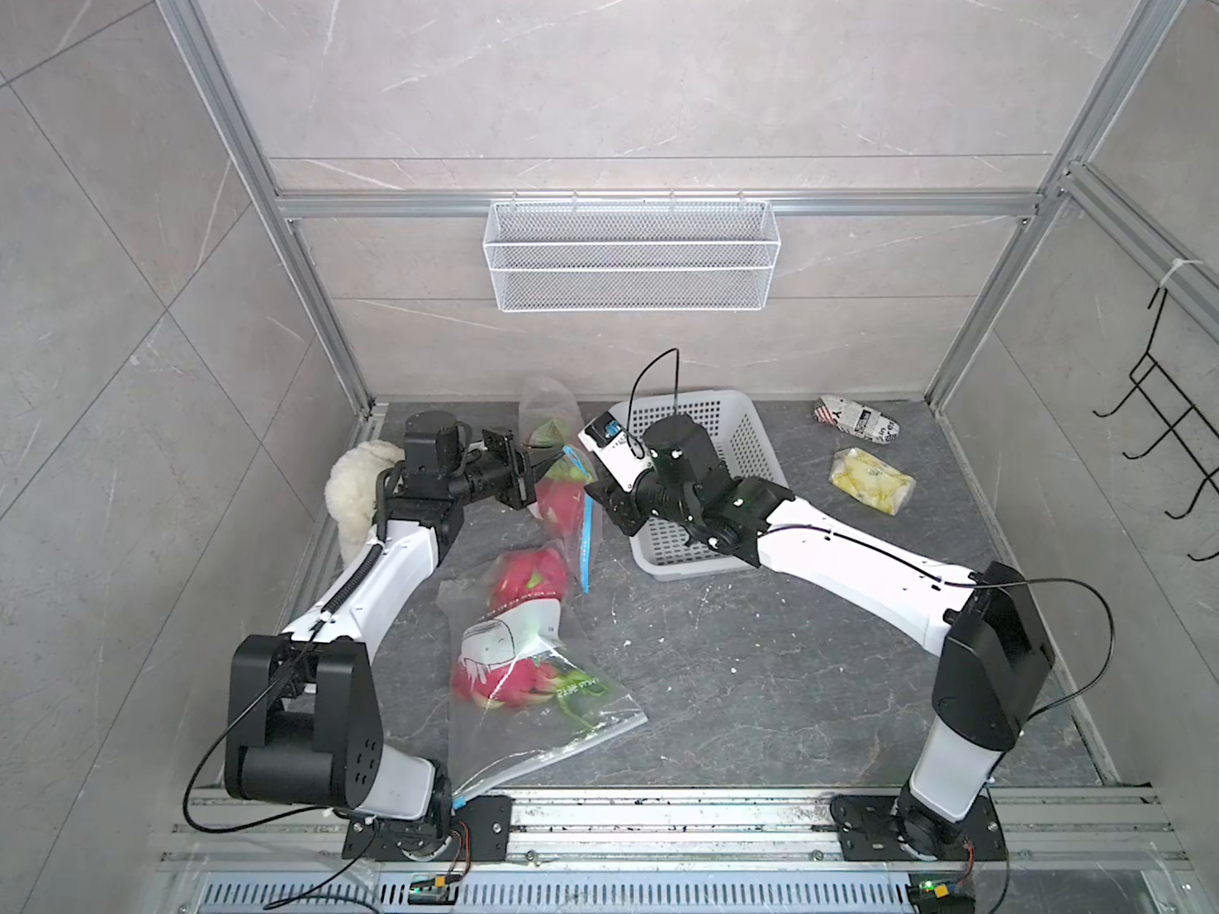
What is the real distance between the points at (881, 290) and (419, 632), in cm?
97.3
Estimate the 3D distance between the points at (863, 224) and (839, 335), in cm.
22.5
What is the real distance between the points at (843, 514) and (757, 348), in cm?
35.5
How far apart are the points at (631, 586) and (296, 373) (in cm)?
67.9
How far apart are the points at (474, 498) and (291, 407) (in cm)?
49.0
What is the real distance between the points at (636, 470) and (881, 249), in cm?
62.6
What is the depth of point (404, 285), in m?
1.064
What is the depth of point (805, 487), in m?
1.094
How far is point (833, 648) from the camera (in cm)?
90.6
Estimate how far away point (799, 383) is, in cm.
124.9
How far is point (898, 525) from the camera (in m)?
1.042
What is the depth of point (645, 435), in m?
0.646
